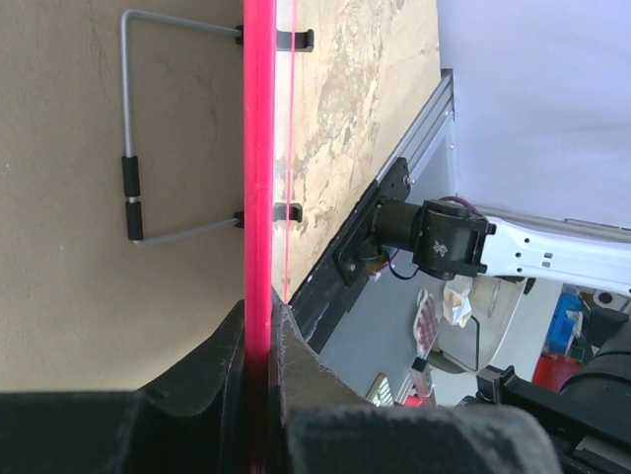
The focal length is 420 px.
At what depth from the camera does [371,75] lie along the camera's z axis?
1.675 ft

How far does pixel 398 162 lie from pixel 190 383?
57.6cm

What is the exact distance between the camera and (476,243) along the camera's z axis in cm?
49.9

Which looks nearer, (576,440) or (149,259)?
(576,440)

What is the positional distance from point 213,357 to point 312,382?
0.081 feet

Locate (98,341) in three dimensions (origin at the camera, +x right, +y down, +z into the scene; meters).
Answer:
(-0.153, 0.073, 0.286)

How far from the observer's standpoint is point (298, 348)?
0.101 meters

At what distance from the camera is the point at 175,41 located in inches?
11.16

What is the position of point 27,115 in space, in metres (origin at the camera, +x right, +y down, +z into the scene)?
(-0.157, -0.066, 0.218)

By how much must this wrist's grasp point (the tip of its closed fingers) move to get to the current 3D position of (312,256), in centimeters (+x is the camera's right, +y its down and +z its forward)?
(1.3, -0.3, 35.4)

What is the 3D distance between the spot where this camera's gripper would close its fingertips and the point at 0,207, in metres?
0.173

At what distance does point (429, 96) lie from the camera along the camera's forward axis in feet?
2.211

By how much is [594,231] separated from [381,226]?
43.8 cm

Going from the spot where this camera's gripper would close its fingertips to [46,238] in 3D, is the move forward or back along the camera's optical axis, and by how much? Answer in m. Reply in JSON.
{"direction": "forward", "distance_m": 0.094}

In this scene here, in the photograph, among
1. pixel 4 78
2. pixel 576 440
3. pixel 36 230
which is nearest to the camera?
pixel 576 440

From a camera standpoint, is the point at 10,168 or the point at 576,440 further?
the point at 10,168

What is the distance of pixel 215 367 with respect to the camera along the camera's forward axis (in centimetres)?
8.7

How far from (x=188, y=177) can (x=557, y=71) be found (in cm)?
57.8

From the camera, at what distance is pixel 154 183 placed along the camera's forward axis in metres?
0.295

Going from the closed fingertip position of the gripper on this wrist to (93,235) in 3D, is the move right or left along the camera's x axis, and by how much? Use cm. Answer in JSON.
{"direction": "left", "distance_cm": 12.6}

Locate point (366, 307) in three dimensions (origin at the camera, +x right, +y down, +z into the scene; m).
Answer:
(0.076, 0.108, 0.653)

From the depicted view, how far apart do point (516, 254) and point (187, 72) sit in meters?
0.396

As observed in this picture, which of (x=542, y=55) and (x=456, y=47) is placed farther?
(x=456, y=47)

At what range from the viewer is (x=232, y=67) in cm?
33.0

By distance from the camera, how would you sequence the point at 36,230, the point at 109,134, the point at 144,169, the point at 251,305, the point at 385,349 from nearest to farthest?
1. the point at 251,305
2. the point at 36,230
3. the point at 109,134
4. the point at 144,169
5. the point at 385,349

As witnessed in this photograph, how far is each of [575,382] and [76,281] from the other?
0.289 metres

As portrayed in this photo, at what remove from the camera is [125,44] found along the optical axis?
0.254 m
